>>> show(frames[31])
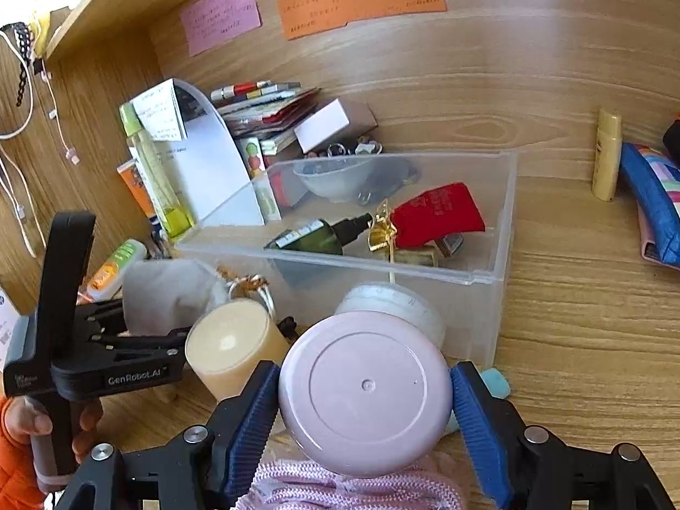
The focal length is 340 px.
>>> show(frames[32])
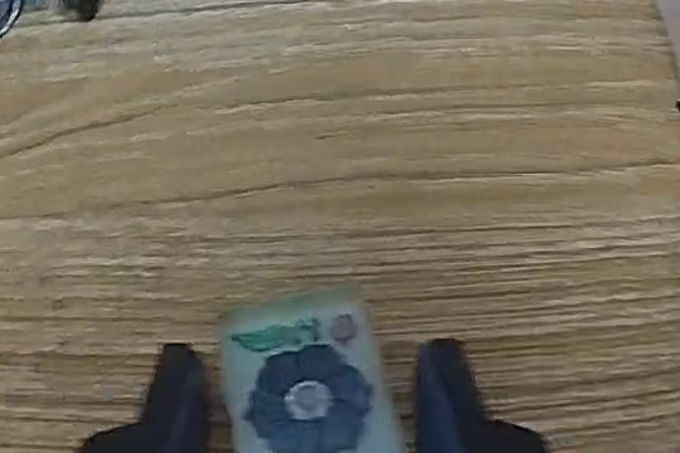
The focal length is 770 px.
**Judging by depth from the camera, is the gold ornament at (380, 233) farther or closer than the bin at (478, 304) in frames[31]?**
farther

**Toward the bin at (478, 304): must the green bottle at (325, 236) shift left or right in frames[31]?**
right

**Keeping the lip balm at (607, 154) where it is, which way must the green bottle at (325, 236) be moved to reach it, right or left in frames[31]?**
right

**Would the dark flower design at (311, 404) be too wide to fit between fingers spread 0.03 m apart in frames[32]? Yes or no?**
no

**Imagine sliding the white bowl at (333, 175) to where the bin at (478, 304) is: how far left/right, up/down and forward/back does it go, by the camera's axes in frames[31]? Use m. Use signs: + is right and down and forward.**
[0.088, 0.125, -0.183]

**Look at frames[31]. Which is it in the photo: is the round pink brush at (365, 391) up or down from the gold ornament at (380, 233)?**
down

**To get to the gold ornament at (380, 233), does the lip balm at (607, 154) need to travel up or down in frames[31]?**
down

